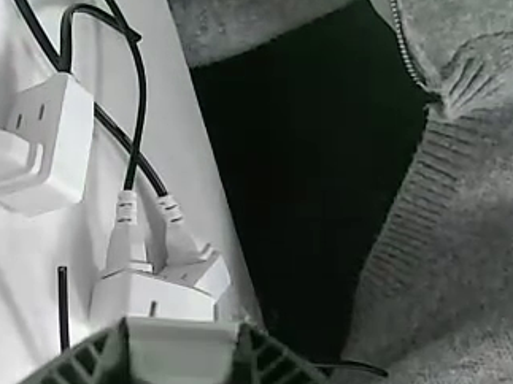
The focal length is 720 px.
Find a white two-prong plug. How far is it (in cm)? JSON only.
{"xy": [32, 162], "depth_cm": 23.4}
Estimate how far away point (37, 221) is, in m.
0.26
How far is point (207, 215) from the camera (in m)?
0.40
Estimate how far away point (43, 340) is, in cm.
25.3
